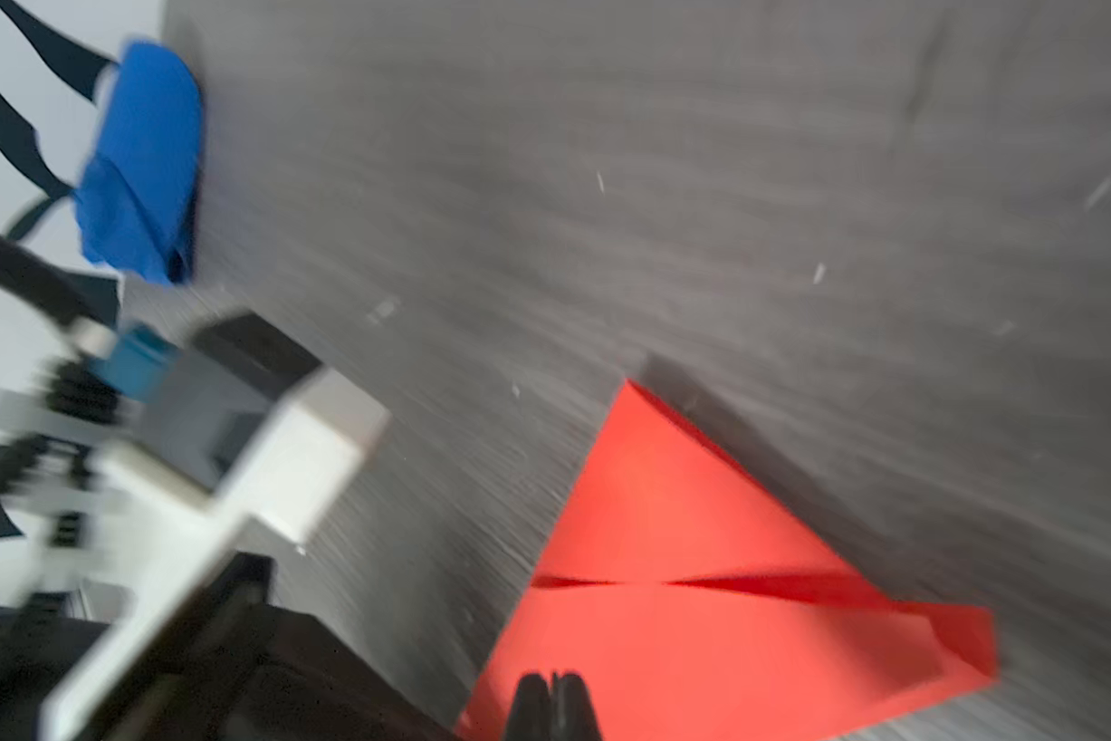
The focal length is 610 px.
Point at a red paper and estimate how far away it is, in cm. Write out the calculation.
Pixel: (732, 640)
Endpoints: (541, 558), (872, 723)
Span in the image = √((872 - 541)² + (723 - 558)²) = 370 px
Physical span ≈ 8.2 cm
Distance from the camera = focal length · physical span / span in the image = 610 · 8.2 / 370 = 13.5 cm
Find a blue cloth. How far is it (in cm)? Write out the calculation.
Pixel: (139, 177)
Endpoints: (130, 271), (148, 42)
Span in the image = √((148 - 130)² + (271 - 42)²) = 230 px
Physical span ≈ 15.0 cm
Distance from the camera = focal length · physical span / span in the image = 610 · 15.0 / 230 = 39.8 cm
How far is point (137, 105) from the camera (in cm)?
40.9
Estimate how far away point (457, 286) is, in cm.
20.9
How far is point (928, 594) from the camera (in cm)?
10.9
